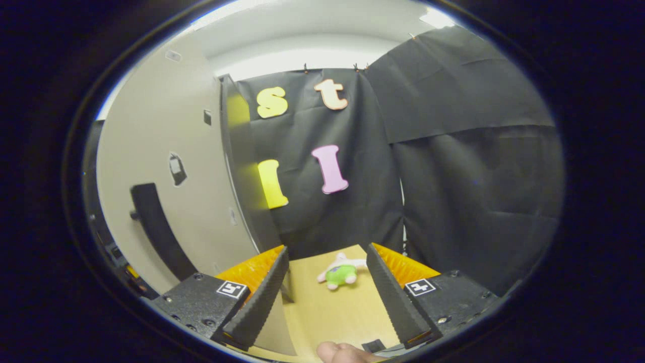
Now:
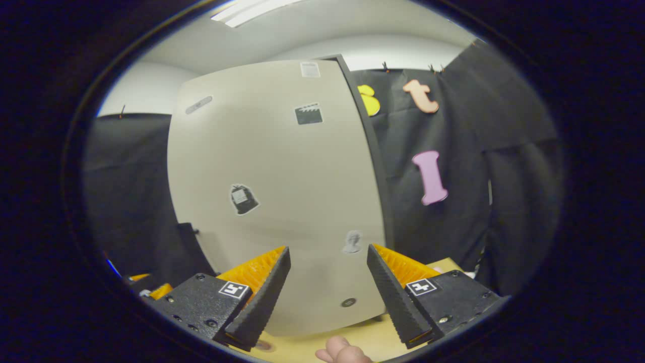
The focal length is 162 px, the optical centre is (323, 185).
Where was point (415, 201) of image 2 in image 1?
[315, 191]
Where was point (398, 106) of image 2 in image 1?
[306, 104]
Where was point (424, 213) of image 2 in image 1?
[325, 202]
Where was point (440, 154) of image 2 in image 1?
[341, 148]
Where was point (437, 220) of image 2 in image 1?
[340, 208]
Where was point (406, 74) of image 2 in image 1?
[323, 74]
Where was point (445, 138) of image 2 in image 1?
[349, 133]
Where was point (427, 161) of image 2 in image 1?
[326, 154]
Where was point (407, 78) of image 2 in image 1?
[323, 77]
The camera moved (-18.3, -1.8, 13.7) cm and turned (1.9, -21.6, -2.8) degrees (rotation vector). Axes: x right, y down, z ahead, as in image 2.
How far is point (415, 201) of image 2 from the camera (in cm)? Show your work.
Match in image 1: (315, 191)
Lens distortion: too large to triangulate
Estimated depth: about 75.6 cm
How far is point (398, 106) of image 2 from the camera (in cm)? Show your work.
Match in image 1: (306, 104)
Lens distortion: too large to triangulate
Estimated depth: about 80.9 cm
